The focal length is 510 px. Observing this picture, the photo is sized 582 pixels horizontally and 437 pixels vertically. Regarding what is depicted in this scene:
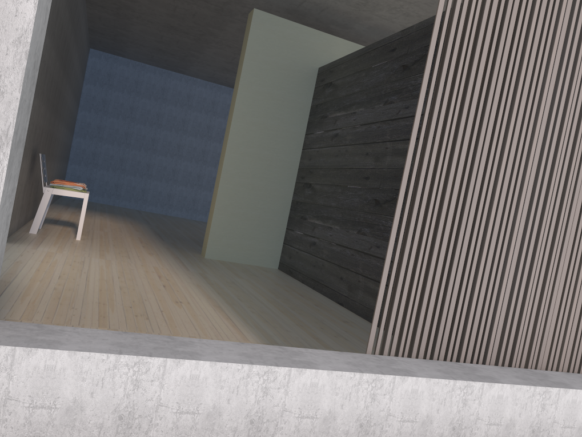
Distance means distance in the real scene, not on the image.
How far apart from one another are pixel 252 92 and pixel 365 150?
5.25 ft

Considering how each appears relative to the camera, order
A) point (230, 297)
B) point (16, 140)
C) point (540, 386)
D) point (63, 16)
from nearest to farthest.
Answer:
1. point (16, 140)
2. point (540, 386)
3. point (230, 297)
4. point (63, 16)

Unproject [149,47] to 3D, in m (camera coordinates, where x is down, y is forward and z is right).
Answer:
(-2.82, 8.37, -2.34)

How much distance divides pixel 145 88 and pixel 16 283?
7698mm

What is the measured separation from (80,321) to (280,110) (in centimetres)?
343

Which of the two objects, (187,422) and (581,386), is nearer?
(187,422)

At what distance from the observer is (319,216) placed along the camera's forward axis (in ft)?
15.1

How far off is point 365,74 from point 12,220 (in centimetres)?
309

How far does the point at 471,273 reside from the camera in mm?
1807

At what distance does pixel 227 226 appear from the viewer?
511 centimetres

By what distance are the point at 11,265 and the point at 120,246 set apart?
162cm

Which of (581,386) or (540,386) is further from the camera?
(581,386)

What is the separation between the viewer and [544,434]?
5.63 ft

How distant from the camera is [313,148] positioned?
5.03m

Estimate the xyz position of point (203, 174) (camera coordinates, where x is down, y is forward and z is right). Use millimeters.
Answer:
(-893, 10223, -1775)

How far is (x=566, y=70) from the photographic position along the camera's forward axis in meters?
1.89

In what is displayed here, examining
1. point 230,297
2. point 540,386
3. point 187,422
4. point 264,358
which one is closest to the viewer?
point 187,422

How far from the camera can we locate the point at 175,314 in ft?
8.78

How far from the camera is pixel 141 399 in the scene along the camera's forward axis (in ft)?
4.03

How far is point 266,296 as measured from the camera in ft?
12.1

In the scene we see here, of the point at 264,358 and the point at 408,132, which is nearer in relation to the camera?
the point at 264,358

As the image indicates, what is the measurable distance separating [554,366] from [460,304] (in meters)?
0.55

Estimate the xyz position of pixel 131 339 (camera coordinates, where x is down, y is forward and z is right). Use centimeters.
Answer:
(32, 133, -42)
